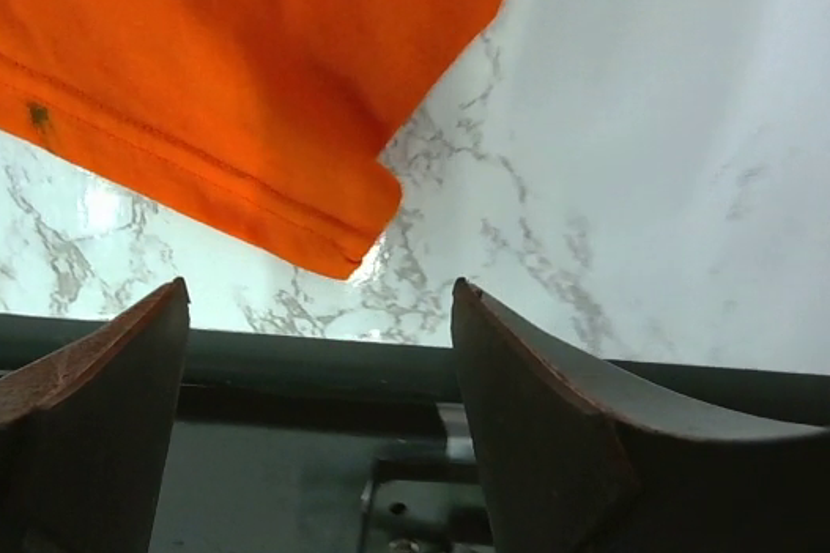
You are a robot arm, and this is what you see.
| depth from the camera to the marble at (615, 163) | 187mm |
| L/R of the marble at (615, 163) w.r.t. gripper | Right |
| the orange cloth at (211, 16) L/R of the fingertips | Left |
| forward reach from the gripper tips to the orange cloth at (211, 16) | 67mm |
